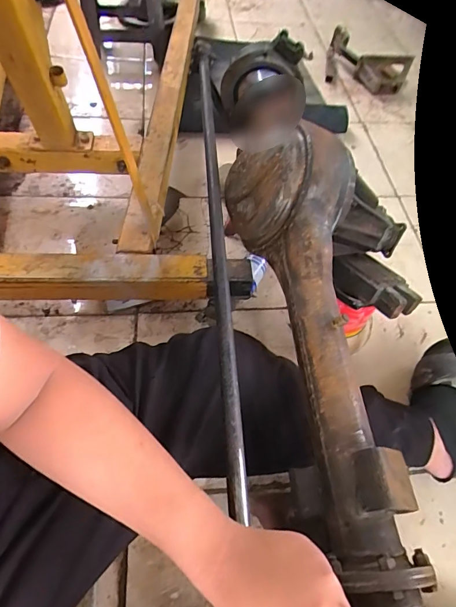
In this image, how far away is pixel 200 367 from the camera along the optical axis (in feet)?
1.68

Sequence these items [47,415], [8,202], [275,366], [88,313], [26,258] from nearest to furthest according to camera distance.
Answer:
[47,415]
[275,366]
[26,258]
[88,313]
[8,202]

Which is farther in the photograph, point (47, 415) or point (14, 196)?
point (14, 196)

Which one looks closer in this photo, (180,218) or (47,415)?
(47,415)

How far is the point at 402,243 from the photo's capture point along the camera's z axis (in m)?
1.02

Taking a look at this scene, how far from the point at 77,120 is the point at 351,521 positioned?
1.31 meters

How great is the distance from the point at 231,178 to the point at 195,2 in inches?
30.50

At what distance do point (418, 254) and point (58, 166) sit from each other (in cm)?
94.5

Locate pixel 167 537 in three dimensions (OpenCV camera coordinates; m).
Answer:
(-0.053, 0.207, 0.347)

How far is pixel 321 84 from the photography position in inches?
49.28

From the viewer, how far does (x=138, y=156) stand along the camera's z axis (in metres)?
0.96

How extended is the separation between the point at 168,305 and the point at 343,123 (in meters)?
0.76

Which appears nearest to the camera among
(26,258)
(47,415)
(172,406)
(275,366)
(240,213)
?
(47,415)

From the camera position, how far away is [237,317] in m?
0.94

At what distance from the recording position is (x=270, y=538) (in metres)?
0.36

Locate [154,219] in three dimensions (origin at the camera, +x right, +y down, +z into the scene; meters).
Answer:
(-0.161, -0.183, 0.855)

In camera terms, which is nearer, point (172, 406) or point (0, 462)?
point (0, 462)

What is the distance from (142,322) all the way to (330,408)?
0.54 meters

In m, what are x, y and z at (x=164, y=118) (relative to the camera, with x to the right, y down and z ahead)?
(-0.160, -0.468, 0.991)

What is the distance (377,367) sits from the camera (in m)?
0.89

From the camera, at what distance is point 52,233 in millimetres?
1005

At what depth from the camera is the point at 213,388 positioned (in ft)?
1.71

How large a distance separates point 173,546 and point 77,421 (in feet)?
0.46
